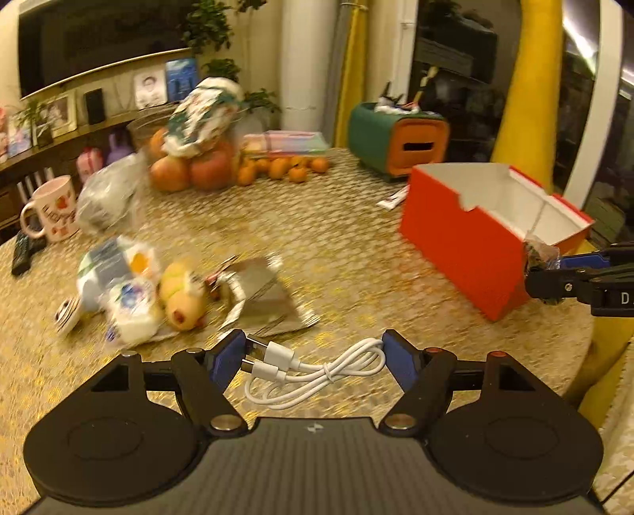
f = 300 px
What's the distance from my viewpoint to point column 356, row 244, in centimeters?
Approximately 40.9 cm.
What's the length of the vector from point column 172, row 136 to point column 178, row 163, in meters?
About 0.052 m, straight-line.
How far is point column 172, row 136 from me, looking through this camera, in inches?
That's 17.4 in.
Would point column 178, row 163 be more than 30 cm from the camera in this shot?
yes
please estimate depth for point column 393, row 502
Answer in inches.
Maybe 1.4 in.
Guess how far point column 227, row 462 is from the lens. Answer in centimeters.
It's 4.7 cm away.
